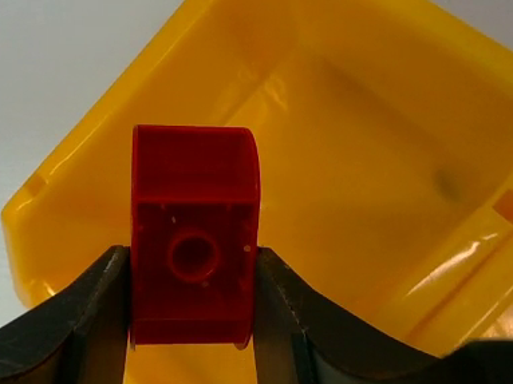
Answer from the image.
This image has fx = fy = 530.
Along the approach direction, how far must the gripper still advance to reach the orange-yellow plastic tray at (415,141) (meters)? 0.07 m
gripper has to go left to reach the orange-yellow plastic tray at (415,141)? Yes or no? No
